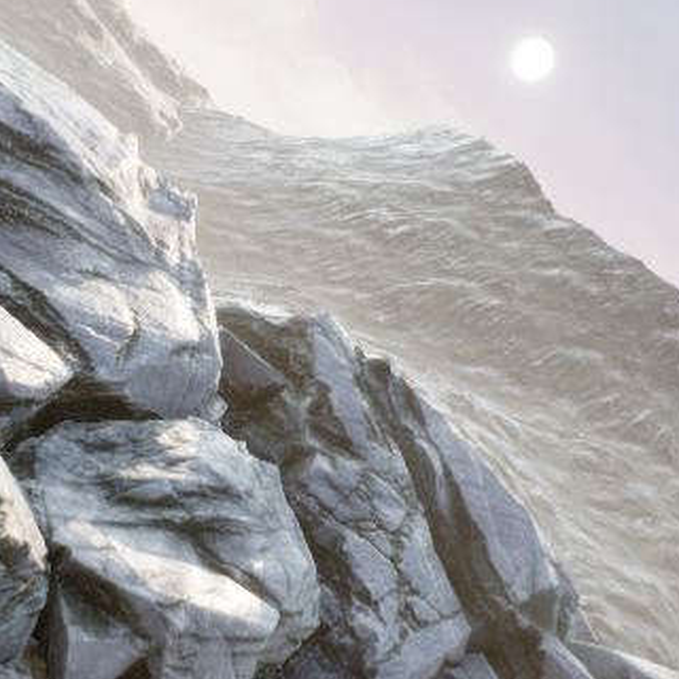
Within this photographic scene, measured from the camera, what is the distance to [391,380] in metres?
24.3

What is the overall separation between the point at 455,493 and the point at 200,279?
1080 centimetres

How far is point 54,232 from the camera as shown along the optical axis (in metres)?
15.6

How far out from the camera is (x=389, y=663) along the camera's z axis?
16809mm

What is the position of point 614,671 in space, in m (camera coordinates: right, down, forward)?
(9.98, 12.19, 26.71)

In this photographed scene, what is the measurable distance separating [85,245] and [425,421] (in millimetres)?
12895

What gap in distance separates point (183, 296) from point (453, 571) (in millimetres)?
11790

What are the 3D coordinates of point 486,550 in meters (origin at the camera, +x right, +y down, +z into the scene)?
(4.46, 6.51, 21.95)

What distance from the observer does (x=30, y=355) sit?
12049 mm

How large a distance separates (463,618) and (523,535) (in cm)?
511

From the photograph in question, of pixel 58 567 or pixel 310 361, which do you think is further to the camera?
pixel 310 361

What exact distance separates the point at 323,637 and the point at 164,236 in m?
11.4

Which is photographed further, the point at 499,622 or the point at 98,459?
the point at 499,622

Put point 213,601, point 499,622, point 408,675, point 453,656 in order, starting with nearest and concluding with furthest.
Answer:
1. point 213,601
2. point 408,675
3. point 453,656
4. point 499,622

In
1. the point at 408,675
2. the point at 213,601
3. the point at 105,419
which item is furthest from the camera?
the point at 408,675

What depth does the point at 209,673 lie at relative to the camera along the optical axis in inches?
474

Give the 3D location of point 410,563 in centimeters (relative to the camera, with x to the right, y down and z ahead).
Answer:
(185, 610, 1921)

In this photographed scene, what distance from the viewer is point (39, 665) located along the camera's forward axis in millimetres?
11077

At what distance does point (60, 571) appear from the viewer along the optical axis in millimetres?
11414

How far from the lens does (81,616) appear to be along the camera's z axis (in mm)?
11065

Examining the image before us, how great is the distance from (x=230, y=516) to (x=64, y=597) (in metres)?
4.23

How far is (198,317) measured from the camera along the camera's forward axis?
17793 mm

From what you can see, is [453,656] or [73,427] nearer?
[73,427]
